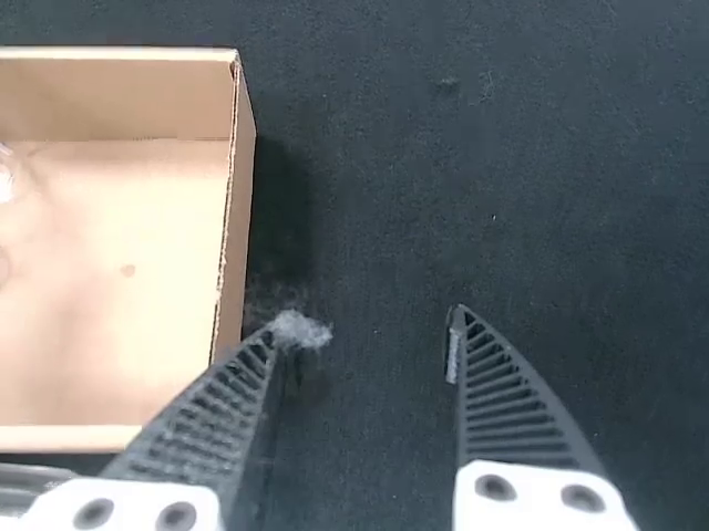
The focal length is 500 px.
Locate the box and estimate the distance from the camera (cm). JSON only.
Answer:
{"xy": [110, 243], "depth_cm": 22.6}

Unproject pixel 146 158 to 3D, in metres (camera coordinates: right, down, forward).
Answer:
(-0.097, -0.049, 0.243)

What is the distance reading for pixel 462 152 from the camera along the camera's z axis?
246 millimetres

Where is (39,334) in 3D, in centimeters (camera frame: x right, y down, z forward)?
(-12.9, 3.1, 21.0)

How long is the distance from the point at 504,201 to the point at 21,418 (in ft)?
0.732

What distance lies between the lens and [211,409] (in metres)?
0.098

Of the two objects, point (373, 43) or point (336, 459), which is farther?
point (373, 43)

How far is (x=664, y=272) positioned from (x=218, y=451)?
8.30 inches

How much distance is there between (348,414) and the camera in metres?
0.199

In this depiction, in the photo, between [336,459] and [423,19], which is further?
[423,19]

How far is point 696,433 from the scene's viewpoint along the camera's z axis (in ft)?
0.642

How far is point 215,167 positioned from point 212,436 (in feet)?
0.564

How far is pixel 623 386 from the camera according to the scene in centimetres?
20.3

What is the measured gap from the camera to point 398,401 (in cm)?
20.1

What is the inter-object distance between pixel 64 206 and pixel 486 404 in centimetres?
21.5

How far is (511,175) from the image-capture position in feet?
0.789

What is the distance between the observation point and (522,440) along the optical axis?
0.088 meters
